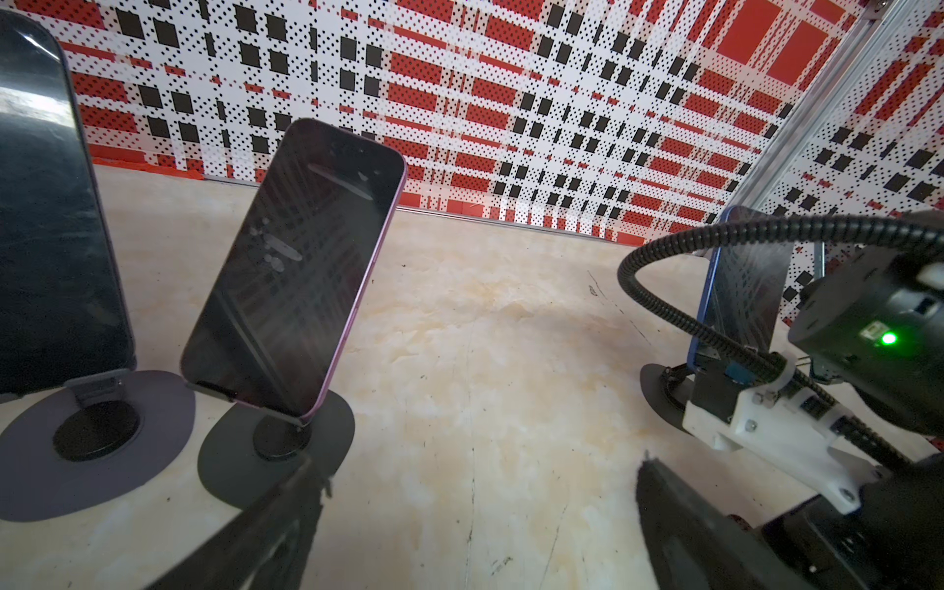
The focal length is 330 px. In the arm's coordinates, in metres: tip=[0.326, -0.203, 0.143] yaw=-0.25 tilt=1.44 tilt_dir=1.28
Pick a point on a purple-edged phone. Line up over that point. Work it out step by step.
Purple-edged phone: at (295, 266)
Where the gripper would land: below the image
Offset right in the image ~ -0.094 m
Offset up in the image ~ 0.105 m
Image right, in the arm's axes = (cos(yaw), sin(yaw)) = (cos(-0.25), sin(-0.25)) = (0.969, -0.247)
Image up, in the arm's axes = (-sin(yaw), cos(yaw)) = (0.247, 0.969)
Move = offset right * image right + offset up * image up = -0.094 * (0.969, -0.247) + 0.105 * (0.247, 0.969) = (-0.065, 0.125) m
Target = tip + move = (0.326, -0.203) + (-0.065, 0.125) = (0.261, -0.078) m
Length of the move = sqrt((-0.065)**2 + 0.125**2) = 0.141 m
Lined up already (within 0.02 m)? 0.141 >= 0.02, so no
